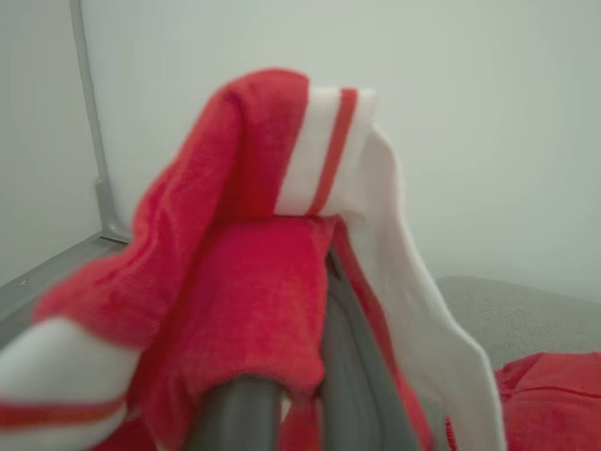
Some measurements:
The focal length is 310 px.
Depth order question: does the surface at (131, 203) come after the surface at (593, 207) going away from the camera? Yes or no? Yes.
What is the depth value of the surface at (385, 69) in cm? 61.8 cm.
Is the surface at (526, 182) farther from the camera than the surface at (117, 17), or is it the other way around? The surface at (117, 17).
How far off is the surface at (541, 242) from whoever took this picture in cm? 63.3 cm.
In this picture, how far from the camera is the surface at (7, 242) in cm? 67.6 cm.
